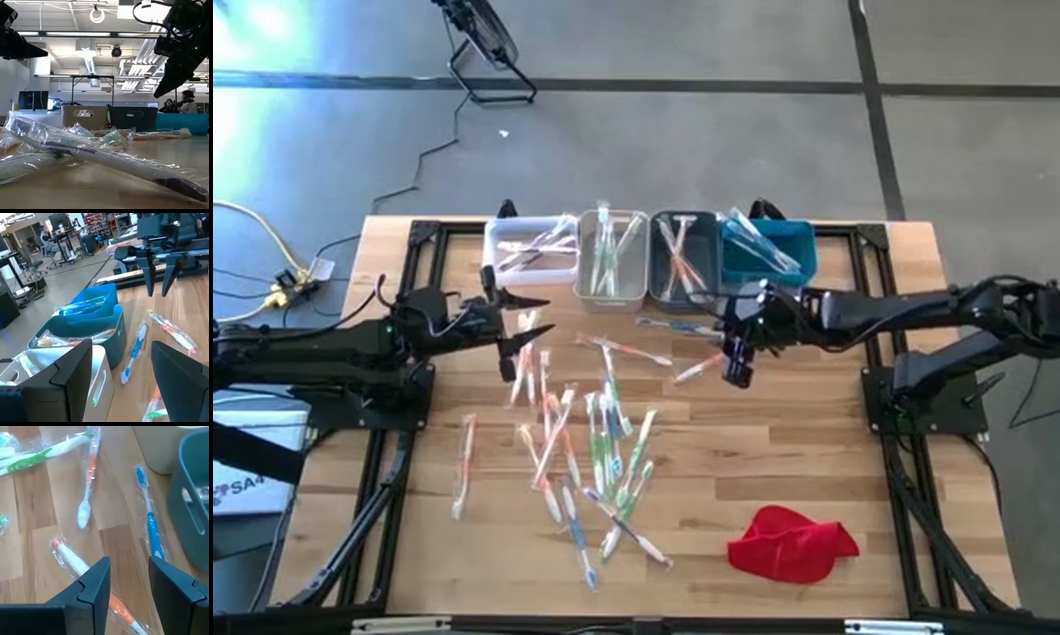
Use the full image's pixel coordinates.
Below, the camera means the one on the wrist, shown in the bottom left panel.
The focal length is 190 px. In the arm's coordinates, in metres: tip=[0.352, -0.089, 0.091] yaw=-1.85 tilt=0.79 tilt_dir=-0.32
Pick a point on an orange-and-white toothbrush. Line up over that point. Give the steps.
Orange-and-white toothbrush: pixel (120, 609)
Going straight down, the gripper lands at: (120, 587)
Error right in the picture ≈ 0.000 m
Error up in the picture ≈ -0.022 m
Picture right, in the arm's axes = (cos(yaw), sin(yaw)) = (cos(-1.85), sin(-1.85)) = (-0.276, -0.961)
Picture up, in the arm's axes = (-sin(yaw), cos(yaw)) = (0.961, -0.276)
Move = error right · picture right + error up · picture up = 0.000 · (-0.276, -0.961) + (-0.022) · (0.961, -0.276) = (-0.021, 0.006) m
Goal = tip + move = (0.352, -0.089) + (-0.021, 0.006) = (0.331, -0.083) m
Distance to move = √((-0.021)² + 0.006²) = 0.022 m
Lined up before moving (within 0.02 m)? 0.022 ≥ 0.02, so no
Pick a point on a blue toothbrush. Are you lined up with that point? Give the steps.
Blue toothbrush: pixel (150, 521)
Going straight down, the gripper lands at: (120, 587)
Error right in the picture ≈ 0.036 m
Error up in the picture ≈ 0.076 m
Picture right, in the arm's axes = (cos(yaw), sin(yaw)) = (cos(-1.85), sin(-1.85)) = (-0.276, -0.961)
Picture up, in the arm's axes = (-sin(yaw), cos(yaw)) = (0.961, -0.276)
Move = error right · picture right + error up · picture up = 0.036 · (-0.276, -0.961) + 0.076 · (0.961, -0.276) = (0.063, -0.056) m
Goal = tip + move = (0.352, -0.089) + (0.063, -0.056) = (0.415, -0.145) m
Distance to move = √(0.063² + (-0.056)²) = 0.084 m
Lined up (within 0.02 m)? 0.084 ≥ 0.02, so no
